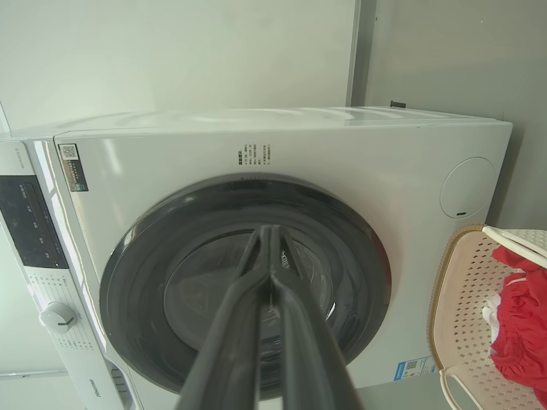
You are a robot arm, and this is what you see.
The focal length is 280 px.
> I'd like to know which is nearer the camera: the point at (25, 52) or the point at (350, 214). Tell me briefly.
The point at (350, 214), I think.
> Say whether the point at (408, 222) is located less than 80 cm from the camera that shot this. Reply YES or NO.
YES
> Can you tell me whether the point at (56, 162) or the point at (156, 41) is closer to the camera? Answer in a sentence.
The point at (56, 162) is nearer.
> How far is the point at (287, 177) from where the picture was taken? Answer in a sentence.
I'd estimate 41.8 cm.
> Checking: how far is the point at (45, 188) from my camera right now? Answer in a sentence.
The camera is 39.8 cm from the point at (45, 188).
